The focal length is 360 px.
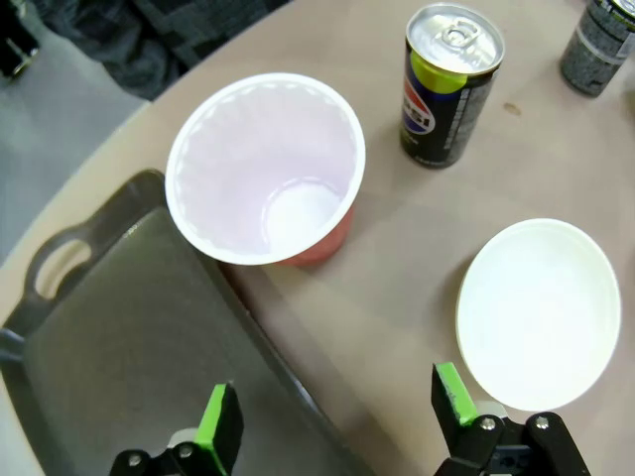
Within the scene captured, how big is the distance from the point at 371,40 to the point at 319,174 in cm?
14.6

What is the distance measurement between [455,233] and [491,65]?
125mm

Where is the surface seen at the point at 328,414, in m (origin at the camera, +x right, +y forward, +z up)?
(0.013, 0.225, -0.113)

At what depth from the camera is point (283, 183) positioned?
0.820 feet

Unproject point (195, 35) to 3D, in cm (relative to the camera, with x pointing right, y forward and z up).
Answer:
(-13.0, 34.7, 24.0)

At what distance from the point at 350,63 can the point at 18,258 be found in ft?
1.178

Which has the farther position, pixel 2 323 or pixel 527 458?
pixel 2 323

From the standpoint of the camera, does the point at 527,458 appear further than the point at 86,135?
No

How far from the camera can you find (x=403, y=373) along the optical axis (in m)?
0.225

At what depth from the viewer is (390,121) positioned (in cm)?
26.1

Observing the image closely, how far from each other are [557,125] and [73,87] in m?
1.845

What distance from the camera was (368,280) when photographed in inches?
9.45

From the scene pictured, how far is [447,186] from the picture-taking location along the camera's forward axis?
24.9cm

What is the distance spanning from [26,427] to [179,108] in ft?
1.099

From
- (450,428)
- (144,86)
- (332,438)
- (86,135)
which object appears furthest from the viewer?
(86,135)

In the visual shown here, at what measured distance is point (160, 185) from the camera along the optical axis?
10.15 inches

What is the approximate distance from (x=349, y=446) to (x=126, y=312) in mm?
191

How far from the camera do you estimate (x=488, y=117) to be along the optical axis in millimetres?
258

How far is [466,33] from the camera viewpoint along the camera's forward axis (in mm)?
151

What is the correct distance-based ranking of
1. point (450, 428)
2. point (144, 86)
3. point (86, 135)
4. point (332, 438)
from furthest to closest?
point (86, 135) > point (144, 86) > point (332, 438) > point (450, 428)

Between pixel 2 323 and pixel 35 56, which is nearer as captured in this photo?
pixel 2 323

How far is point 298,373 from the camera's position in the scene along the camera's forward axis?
230 millimetres

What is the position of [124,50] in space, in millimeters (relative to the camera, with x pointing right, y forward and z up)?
(-210, 328, 222)
